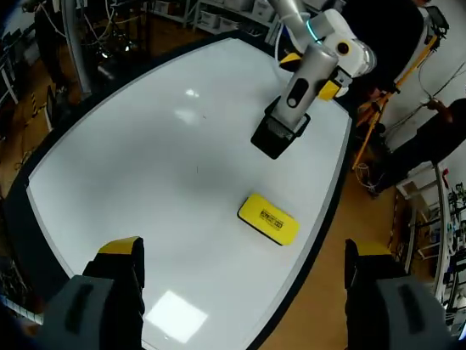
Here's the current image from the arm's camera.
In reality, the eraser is 5.3 centimetres wide.
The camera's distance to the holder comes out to 34.1 centimetres.
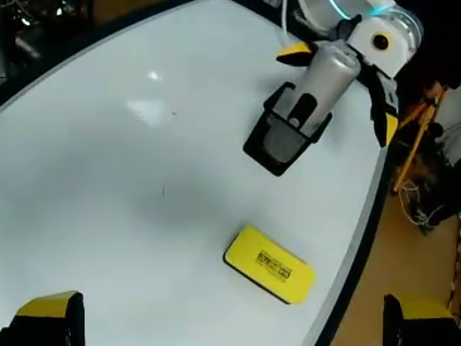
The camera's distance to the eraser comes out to 29.5 centimetres.
